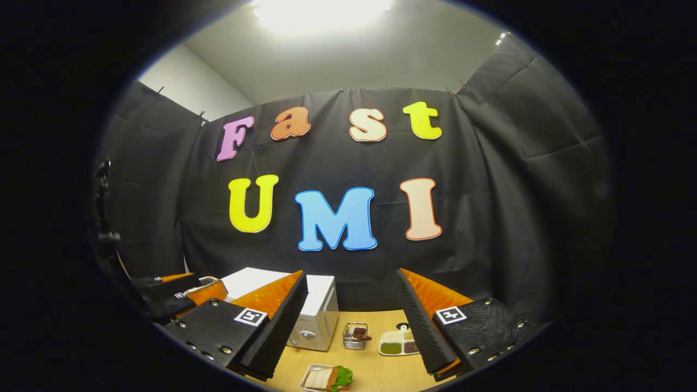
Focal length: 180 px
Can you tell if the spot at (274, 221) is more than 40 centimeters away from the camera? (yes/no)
yes
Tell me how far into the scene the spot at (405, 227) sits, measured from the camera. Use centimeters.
about 69.1 centimeters
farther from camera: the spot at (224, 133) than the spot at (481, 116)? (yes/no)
yes
